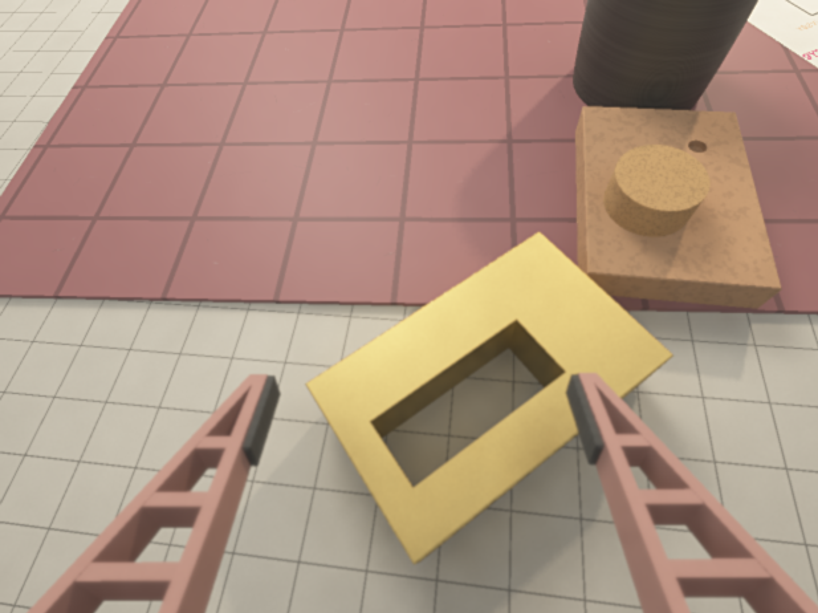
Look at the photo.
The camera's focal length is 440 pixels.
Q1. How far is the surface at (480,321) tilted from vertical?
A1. About 90 degrees.

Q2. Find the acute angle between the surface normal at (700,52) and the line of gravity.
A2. About 89 degrees.

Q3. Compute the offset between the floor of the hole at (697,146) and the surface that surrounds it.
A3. About 0.3 centimeters.

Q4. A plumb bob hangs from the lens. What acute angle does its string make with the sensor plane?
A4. About 61 degrees.

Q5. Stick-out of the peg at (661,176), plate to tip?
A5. About 1.5 centimeters.

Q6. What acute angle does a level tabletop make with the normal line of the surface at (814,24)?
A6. About 90 degrees.

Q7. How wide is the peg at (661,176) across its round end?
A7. About 3.3 centimeters.

